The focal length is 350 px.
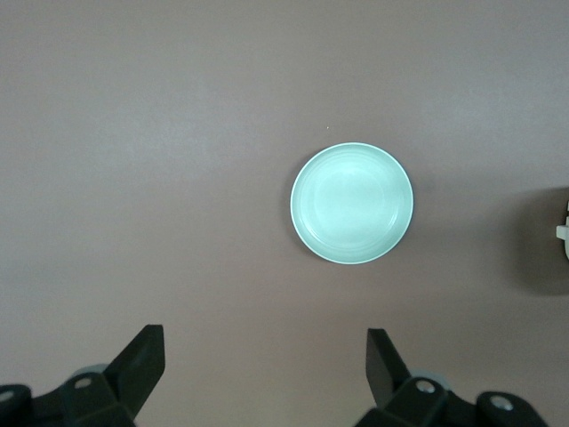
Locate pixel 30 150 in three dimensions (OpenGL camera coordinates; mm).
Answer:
(-413, 108, -552)

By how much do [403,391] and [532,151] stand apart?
1.839 feet

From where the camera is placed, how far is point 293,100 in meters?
0.524

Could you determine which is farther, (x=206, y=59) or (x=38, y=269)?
(x=38, y=269)

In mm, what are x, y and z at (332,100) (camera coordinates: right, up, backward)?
(68, 178, -522)

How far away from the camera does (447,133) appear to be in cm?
52.0

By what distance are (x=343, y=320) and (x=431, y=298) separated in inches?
5.74

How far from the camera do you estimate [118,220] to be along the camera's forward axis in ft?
1.835

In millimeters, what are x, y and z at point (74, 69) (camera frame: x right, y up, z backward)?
(-330, 230, -531)

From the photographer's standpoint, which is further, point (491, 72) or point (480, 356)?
point (480, 356)

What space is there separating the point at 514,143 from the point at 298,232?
1.156ft

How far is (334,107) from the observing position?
523mm

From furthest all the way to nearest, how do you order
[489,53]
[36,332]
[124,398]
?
[36,332]
[489,53]
[124,398]

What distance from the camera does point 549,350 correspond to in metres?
0.554

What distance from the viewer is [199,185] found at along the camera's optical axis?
0.547 meters

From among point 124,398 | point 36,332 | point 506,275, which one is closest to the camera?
point 124,398

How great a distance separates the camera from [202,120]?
1.746 ft

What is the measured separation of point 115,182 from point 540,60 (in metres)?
0.670

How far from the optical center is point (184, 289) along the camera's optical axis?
1.873 ft

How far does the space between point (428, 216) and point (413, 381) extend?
480 mm

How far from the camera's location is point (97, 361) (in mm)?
621

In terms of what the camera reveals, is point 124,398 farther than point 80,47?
No

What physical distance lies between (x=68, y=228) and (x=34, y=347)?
0.739 feet
